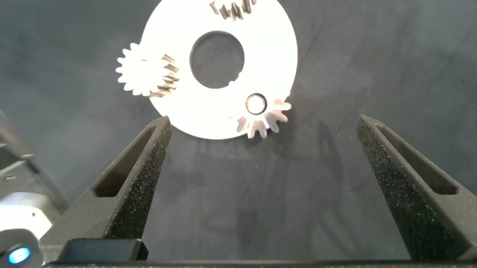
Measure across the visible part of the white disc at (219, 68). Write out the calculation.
Actual size ≈ 10.6 cm
Opposite edges: (219, 16), (219, 138)
Size in the image = 138 − 16 = 122 px
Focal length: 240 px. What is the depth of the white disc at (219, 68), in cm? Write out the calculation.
Depth = focal length × actual size / size in the image = 240 × 10.6 / 122 = 20.9 cm
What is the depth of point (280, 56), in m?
0.205
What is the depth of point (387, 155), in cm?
9.8
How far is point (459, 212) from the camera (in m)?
0.070
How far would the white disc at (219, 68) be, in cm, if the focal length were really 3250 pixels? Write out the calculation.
Depth = focal length × actual size / size in the image = 3250 × 10.6 / 122 = 282.4 cm
